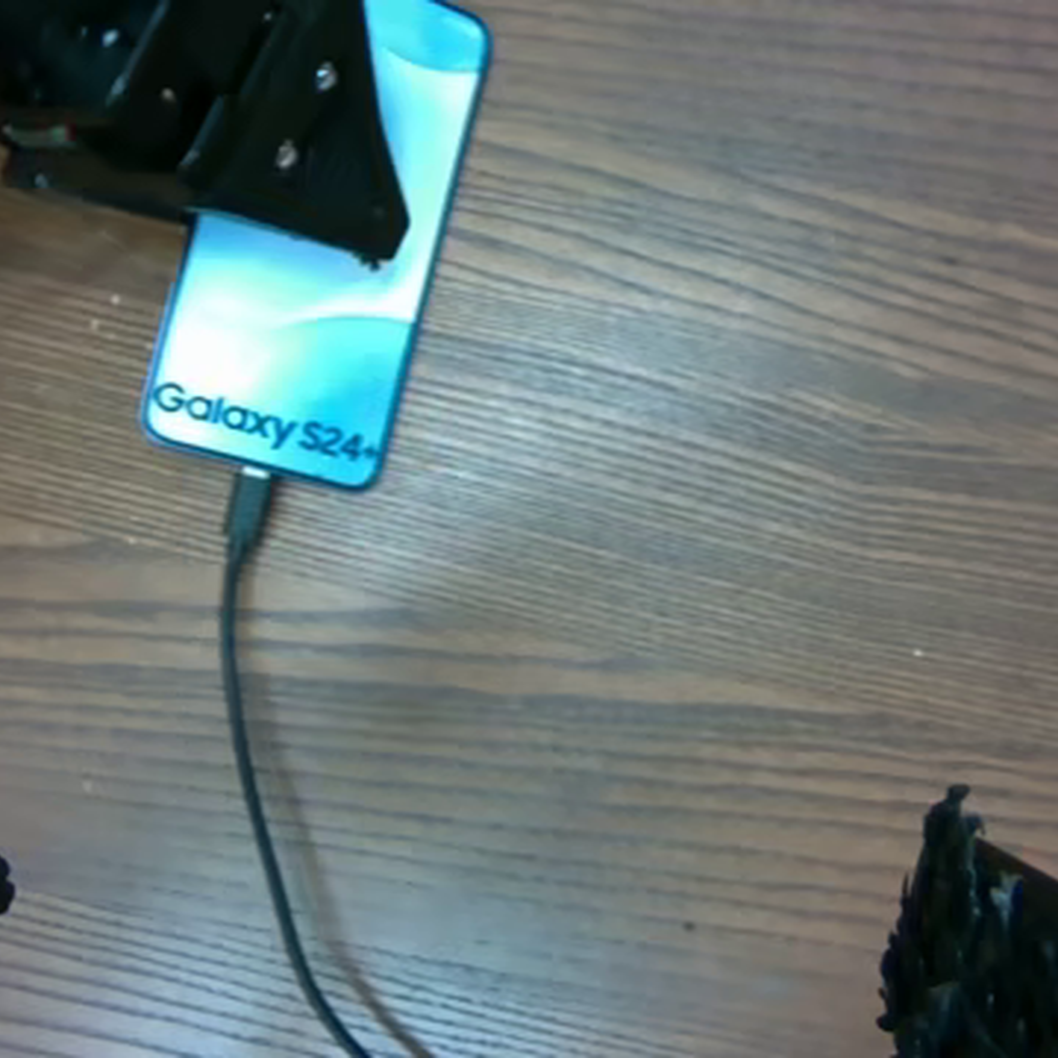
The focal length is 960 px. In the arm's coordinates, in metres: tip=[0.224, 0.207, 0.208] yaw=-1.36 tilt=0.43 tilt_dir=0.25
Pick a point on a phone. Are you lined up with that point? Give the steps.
Phone: pixel (292, 321)
Spot straight below the gripper: (464, 630)
Gap right in the image ~ -0.056 m
Gap up in the image ~ 0.099 m
Image right, in the arm's axes = (cos(yaw), sin(yaw)) = (cos(-1.36), sin(-1.36)) = (0.209, -0.978)
Image up, in the arm's axes = (-sin(yaw), cos(yaw)) = (0.978, 0.209)
Move = gap right * image right + gap up * image up = -0.056 * (0.209, -0.978) + 0.099 * (0.978, 0.209) = (0.085, 0.075) m
New position = tip + move = (0.224, 0.207) + (0.085, 0.075) = (0.309, 0.282) m
Distance to move = sqrt(0.085**2 + 0.075**2) = 0.113 m
Lined up (within 0.02 m)? 0.113 >= 0.02, so no
